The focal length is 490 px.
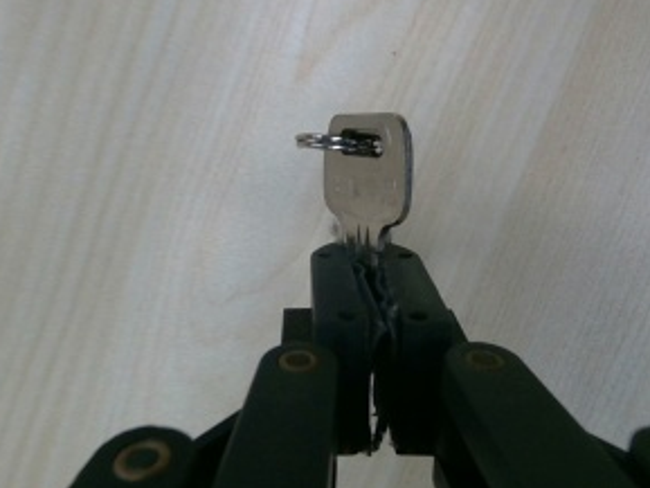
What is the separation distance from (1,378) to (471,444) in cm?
16.2

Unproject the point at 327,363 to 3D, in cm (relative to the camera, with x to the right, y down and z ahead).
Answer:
(0.0, 1.8, 7.2)

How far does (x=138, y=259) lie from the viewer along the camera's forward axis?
0.154 m

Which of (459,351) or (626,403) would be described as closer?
(459,351)

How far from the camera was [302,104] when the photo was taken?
0.486 feet

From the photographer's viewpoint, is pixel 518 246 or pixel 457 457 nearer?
pixel 457 457

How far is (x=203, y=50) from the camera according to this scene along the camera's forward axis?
150mm

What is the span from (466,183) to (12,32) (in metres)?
0.152

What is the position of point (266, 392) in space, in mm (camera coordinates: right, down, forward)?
(-8, 20, 65)

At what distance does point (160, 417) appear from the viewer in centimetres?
15.5

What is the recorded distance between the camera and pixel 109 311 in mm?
155

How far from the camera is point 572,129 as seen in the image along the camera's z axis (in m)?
0.141

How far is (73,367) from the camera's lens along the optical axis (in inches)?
6.19

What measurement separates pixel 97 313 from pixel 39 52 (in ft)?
0.282

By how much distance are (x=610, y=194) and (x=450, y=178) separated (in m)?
0.045

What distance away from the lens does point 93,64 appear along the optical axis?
0.505 ft

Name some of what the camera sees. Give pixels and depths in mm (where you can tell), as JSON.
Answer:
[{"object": "silver key", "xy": [367, 174], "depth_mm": 101}, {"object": "small ring", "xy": [322, 142]}]

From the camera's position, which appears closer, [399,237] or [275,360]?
[275,360]
